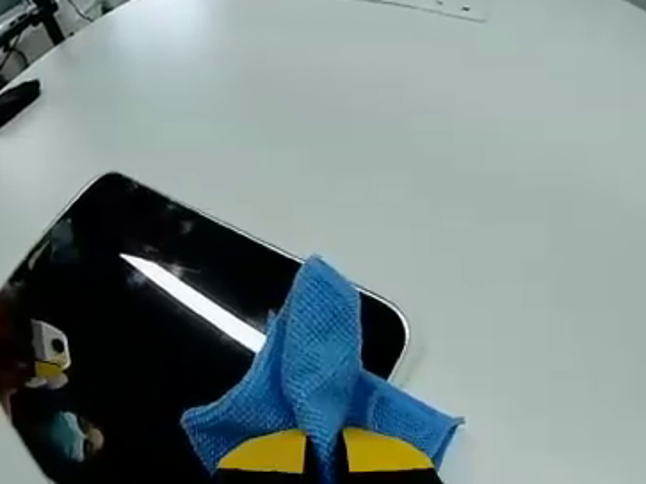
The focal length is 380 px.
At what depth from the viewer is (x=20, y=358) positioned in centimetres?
15.1

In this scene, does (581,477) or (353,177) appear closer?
(581,477)

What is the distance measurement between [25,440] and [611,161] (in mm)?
400

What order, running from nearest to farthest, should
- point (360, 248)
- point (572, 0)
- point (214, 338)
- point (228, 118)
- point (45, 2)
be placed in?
point (214, 338), point (360, 248), point (228, 118), point (572, 0), point (45, 2)

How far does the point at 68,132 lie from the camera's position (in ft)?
0.964

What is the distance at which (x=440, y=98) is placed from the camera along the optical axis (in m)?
0.252

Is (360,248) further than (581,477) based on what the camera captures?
Yes

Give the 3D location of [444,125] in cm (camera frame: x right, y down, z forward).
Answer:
(8.1, -7.8, 23.2)

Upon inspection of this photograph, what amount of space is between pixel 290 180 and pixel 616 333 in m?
0.193

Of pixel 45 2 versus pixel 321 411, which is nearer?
pixel 321 411

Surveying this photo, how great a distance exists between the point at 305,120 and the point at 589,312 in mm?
208

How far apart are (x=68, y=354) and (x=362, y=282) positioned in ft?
0.496

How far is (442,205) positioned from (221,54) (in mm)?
278

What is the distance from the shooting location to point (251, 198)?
205mm

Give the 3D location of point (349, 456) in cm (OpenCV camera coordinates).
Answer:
(0.7, 5.3, 8.2)

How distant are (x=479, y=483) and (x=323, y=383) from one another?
79 mm

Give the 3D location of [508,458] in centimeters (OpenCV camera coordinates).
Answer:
(7.3, 8.2, 11.4)

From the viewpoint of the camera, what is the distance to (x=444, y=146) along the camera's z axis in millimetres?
219

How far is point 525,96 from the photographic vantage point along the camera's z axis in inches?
9.94

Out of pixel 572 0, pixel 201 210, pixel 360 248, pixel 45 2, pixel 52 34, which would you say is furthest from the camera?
pixel 52 34

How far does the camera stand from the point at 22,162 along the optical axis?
0.281m

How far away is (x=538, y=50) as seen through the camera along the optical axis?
310 millimetres

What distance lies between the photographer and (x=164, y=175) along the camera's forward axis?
22.7 cm
